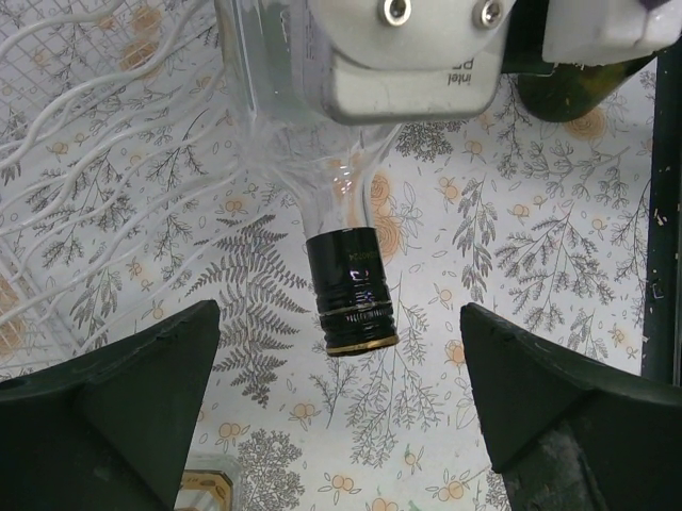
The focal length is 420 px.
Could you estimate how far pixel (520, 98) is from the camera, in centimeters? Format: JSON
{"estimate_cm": 37}
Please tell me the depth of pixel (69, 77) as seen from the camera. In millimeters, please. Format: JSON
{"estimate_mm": 371}
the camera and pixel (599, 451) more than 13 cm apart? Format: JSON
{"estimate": false}
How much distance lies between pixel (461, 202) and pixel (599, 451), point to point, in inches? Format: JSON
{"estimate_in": 12}
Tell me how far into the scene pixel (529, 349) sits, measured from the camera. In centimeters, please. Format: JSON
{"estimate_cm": 10}
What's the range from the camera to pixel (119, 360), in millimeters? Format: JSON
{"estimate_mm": 90}
